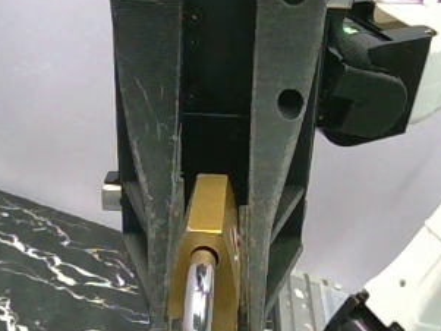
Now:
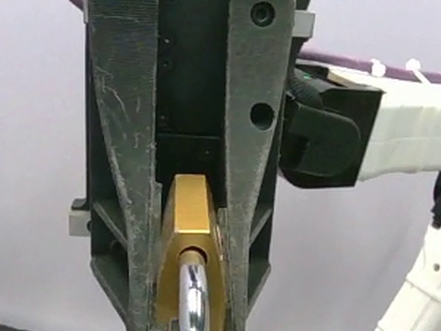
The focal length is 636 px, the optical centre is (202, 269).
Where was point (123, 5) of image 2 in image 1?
moved
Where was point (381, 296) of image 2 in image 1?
[415, 213]
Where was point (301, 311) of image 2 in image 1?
[331, 219]
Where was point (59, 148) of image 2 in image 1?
[102, 14]
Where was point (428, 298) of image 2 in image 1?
out of view
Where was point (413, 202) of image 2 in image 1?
out of view
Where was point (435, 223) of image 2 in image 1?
out of view
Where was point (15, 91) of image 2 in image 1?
out of view
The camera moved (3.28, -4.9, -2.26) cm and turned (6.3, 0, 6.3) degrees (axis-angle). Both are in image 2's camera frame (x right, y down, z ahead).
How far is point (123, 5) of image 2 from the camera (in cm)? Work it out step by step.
In image 1: it moved, so can't triangulate
Depth ≈ 19.6 cm
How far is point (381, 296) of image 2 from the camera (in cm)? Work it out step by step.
In image 1: (415, 213)
Lens distortion: small
With the camera's turn undone = (415, 213) rotated by (-6.3, 0, -6.3) degrees = (410, 260)
Shift in y = 260 - 296 = -36 px
Pixels from centre = 260 - 269 = -9 px
Depth = (focal length · move down - pixels from centre · move ahead) / shift = (636 · (-4.9) - (-9) · (-2.26)) / (-36) = (-3116.4 - 20.34) / (-36) = -3136.74 / (-36) = 87.1 cm
